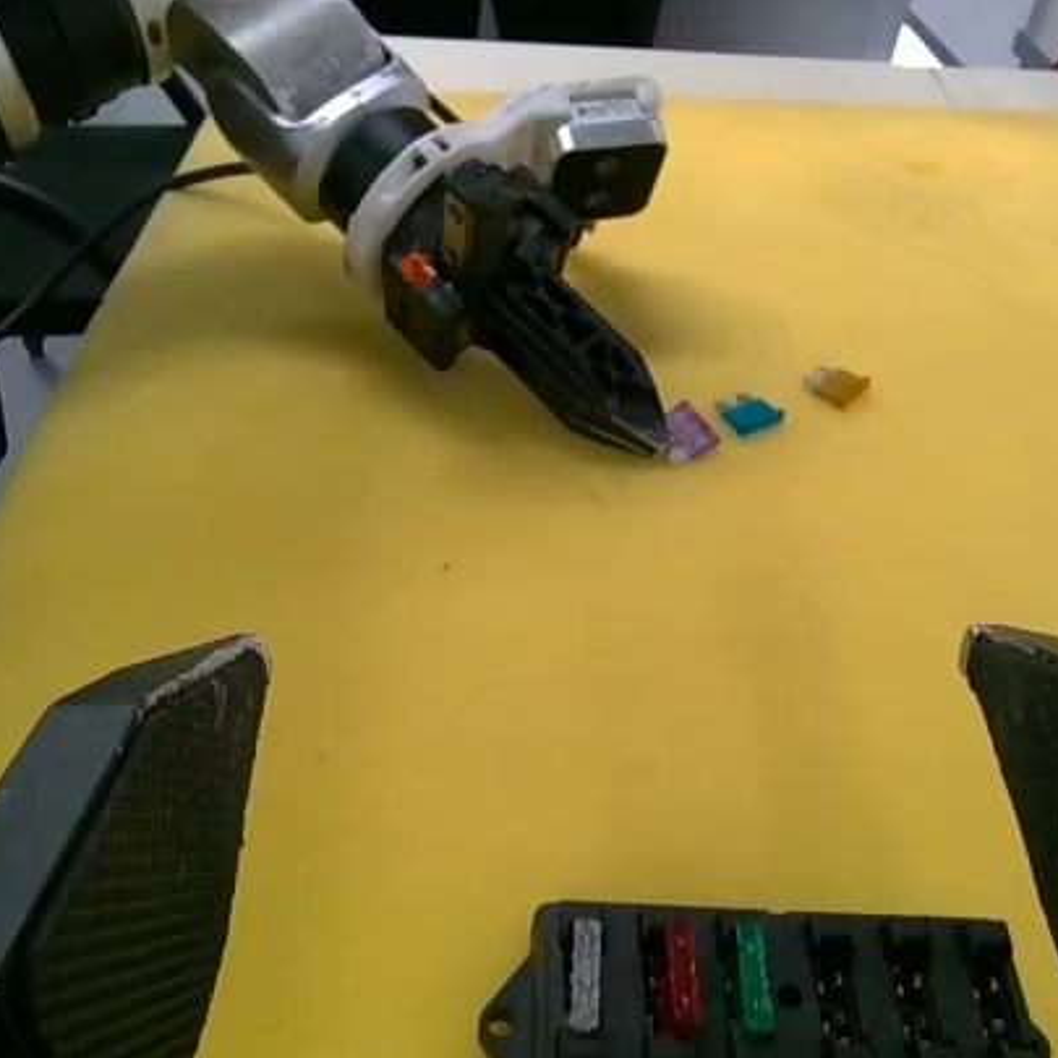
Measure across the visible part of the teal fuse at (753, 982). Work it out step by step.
True size ≈ 2.0 cm
Edge pixels: (747, 925), (760, 1039)
Size in pixels = sqrt((760 - 747)^2 + (1039 - 925)^2) = 115 px
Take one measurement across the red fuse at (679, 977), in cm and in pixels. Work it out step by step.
True size ≈ 2.1 cm
Edge pixels: (679, 920), (679, 1038)
Size in pixels = 1038 - 920 = 118 px
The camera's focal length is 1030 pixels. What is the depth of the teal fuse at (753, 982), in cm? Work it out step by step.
Depth = focal length * true size / size in pixels = 1030 * 2.0 / 115 = 17.9 cm
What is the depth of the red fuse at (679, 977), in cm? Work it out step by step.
Depth = focal length * true size / size in pixels = 1030 * 2.1 / 118 = 18.3 cm
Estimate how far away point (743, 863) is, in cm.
22.8
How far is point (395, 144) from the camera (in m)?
0.324
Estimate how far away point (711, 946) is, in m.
0.193
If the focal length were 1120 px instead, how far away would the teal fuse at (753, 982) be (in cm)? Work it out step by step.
Depth = focal length * true size / size in pixels = 1120 * 2.0 / 115 = 19.5 cm
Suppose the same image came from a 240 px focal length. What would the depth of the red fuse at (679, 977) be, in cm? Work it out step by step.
Depth = focal length * true size / size in pixels = 240 * 2.1 / 118 = 4.3 cm
